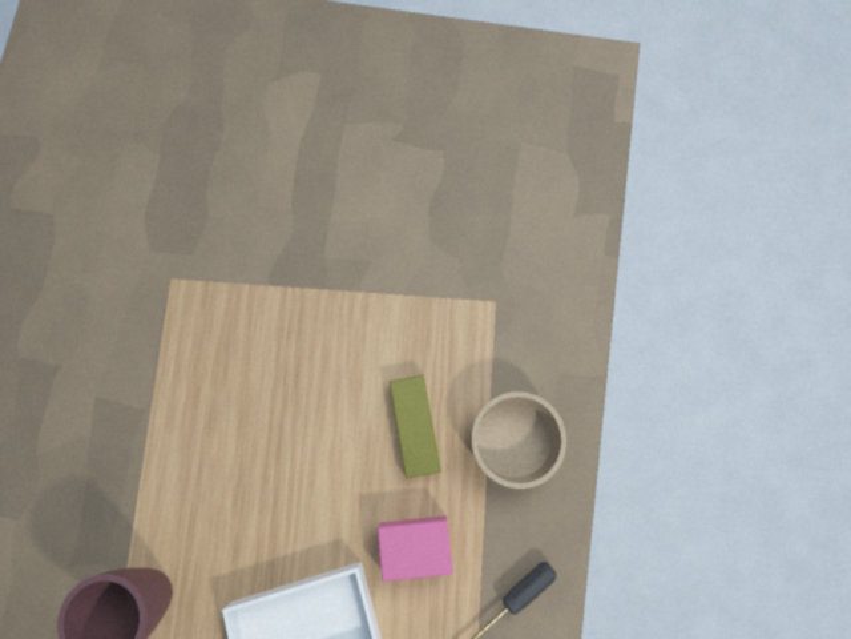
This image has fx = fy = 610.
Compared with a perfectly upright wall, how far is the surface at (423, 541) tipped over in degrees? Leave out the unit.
90
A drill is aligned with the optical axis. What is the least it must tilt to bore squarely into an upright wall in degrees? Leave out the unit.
79
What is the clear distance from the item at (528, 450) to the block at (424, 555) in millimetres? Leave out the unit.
49
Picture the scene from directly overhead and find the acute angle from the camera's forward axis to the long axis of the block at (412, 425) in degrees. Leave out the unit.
10
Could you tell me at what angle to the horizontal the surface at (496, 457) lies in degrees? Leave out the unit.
0
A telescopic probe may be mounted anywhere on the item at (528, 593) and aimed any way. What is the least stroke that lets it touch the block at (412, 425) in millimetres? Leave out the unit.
109
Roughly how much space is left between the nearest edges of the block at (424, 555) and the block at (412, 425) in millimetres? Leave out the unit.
35
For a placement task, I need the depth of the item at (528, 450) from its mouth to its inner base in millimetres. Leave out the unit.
30
